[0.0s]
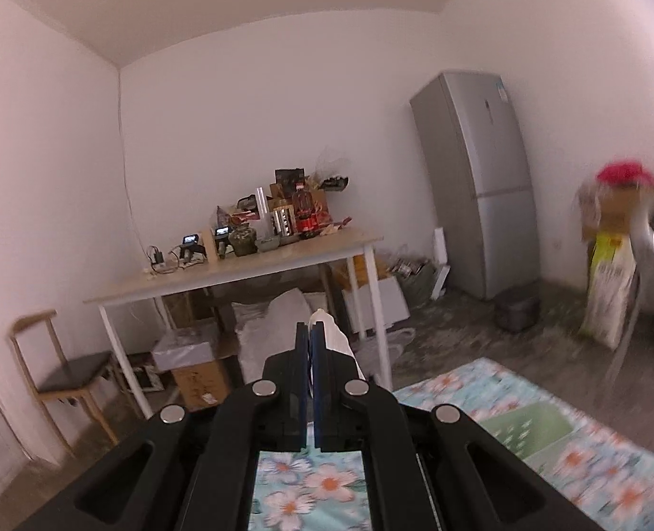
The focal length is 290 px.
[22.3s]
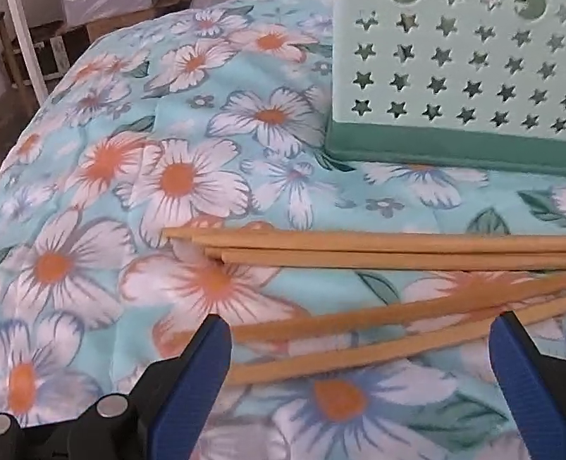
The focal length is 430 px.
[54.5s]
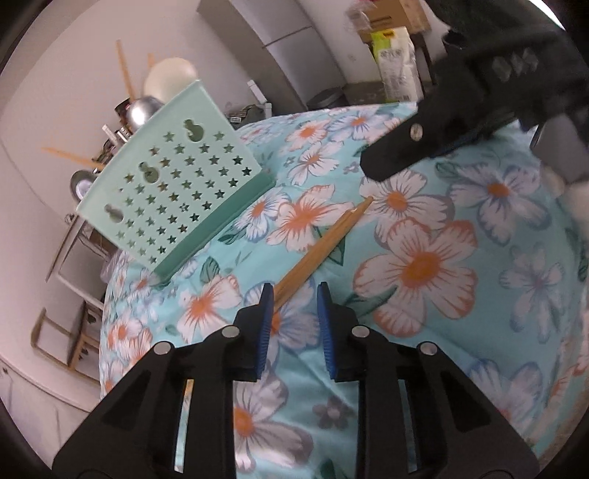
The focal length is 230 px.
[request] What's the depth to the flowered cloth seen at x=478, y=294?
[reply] 0.08 m
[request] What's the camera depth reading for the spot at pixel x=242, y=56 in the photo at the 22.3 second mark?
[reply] 0.29 m
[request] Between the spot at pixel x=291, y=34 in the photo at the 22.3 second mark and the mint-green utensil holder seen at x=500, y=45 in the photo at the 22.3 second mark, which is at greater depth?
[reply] the spot at pixel x=291, y=34 in the photo at the 22.3 second mark
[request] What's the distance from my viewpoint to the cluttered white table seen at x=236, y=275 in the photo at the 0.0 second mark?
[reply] 0.96 m
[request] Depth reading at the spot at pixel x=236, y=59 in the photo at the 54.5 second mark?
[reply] 1.71 m
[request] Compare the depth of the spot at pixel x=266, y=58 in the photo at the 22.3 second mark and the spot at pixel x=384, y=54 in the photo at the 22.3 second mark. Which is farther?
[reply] the spot at pixel x=266, y=58 in the photo at the 22.3 second mark
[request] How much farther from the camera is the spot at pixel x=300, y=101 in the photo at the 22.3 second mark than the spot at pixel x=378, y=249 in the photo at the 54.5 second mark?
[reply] 0.13 m
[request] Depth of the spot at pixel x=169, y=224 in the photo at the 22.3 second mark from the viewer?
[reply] 0.19 m
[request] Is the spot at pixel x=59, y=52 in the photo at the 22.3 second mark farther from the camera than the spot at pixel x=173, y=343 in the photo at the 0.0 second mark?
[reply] yes
